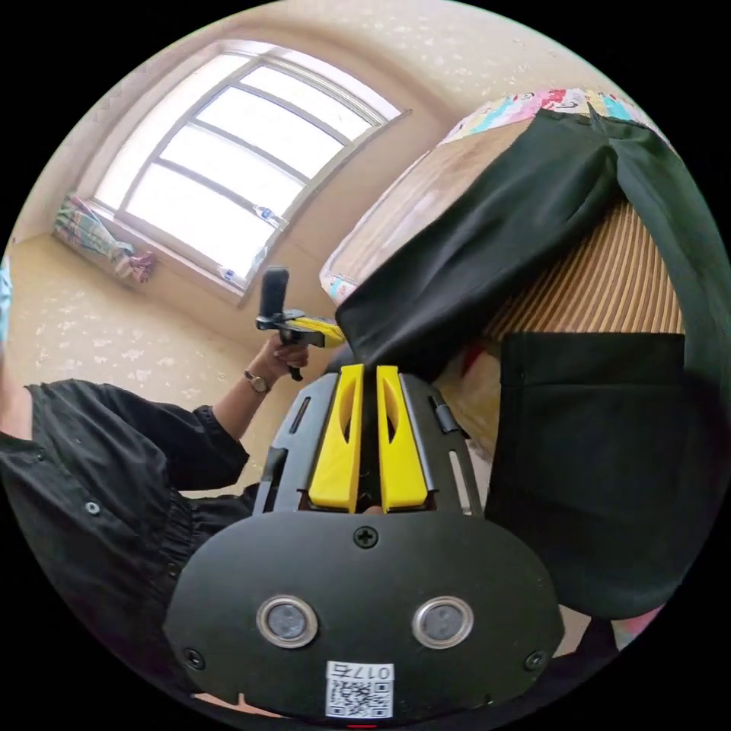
[request] What depth does the camera see pixel (250, 320) at? (in cm) No need to be exact. Digits only.
[reply] 137
[request] I'd like to know which is nearer the camera: pixel (191, 287) or pixel (423, 491).
[reply] pixel (423, 491)
[request] How far into the scene is pixel (272, 242), counting from the camera? (in cm) No need to be exact. Digits only.
[reply] 117
[request] At what distance from the camera does pixel (258, 205) appear? (in cm) No need to be exact. Digits only.
[reply] 111
[request] Work out how far pixel (201, 292) is from the camera's viewpoint. (in cm) No need to be exact. Digits only.
[reply] 116
[request] does the camera sit more than 180 cm from pixel (345, 205)
Write 1 for yes and 0 for no.
[reply] 0
